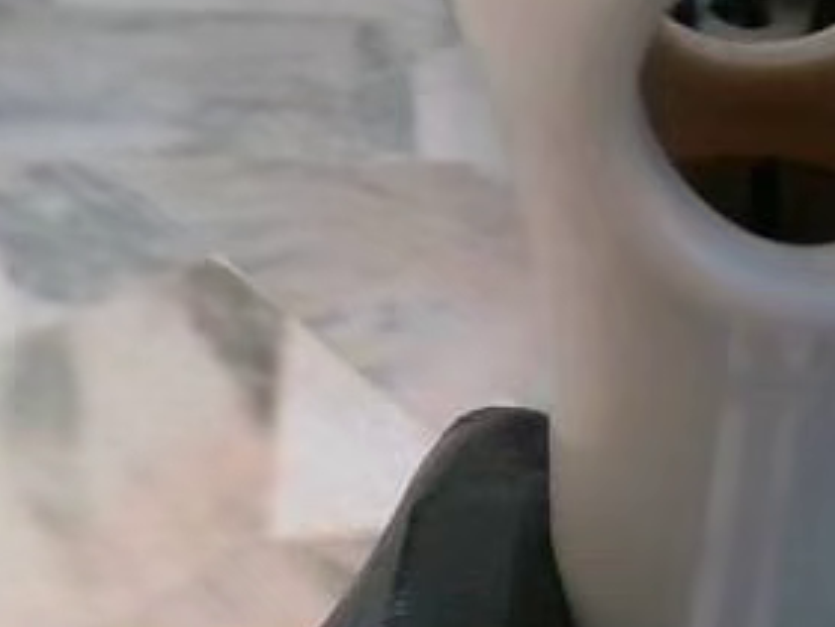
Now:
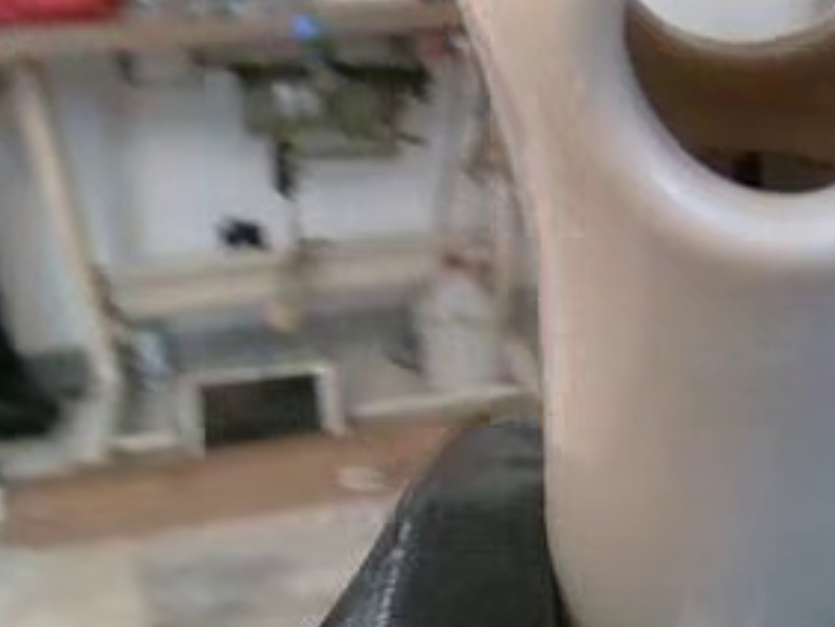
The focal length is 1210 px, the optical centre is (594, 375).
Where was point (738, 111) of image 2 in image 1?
on the gripper
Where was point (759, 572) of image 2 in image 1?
moved
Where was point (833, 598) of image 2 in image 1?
on the gripper
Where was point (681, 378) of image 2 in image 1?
moved
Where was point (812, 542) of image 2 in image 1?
moved
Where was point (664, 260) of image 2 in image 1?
moved
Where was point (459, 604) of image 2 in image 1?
on the gripper
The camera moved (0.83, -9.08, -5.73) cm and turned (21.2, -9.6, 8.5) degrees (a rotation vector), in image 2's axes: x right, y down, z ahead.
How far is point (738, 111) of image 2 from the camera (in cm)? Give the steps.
In image 1: it moves with the camera, so can't triangulate
Depth ≈ 6.8 cm
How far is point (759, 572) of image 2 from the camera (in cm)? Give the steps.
In image 1: it moved, so can't triangulate
Depth ≈ 6.7 cm
